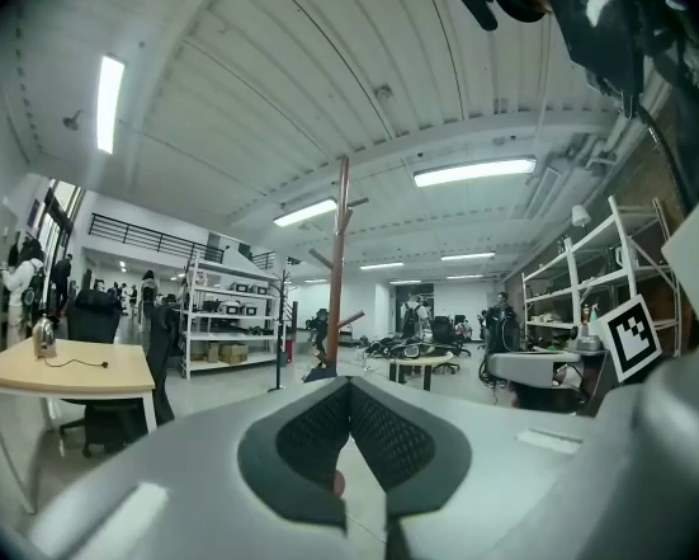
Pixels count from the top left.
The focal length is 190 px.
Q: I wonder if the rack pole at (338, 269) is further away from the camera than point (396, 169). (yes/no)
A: no
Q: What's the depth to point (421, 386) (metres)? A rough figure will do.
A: 2.7 m
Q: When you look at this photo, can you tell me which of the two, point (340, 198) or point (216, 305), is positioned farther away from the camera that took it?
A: point (216, 305)
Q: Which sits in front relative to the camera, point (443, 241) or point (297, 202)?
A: point (297, 202)
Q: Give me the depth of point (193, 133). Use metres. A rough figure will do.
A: 1.4 m
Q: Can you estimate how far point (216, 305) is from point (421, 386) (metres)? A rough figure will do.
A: 3.8 m
